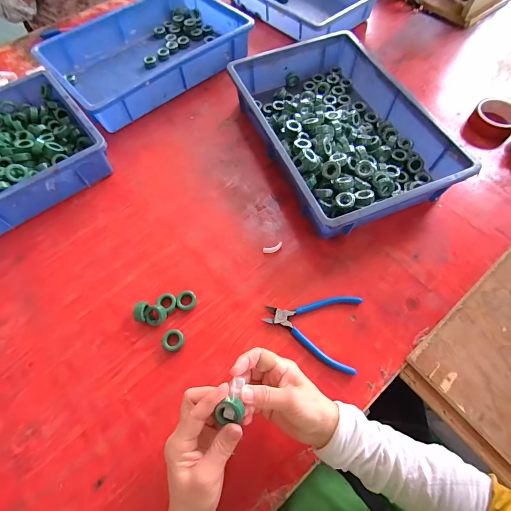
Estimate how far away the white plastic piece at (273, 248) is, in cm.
50.8
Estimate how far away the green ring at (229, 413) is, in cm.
31.1
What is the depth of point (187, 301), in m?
0.462
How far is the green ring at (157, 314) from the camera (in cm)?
45.2
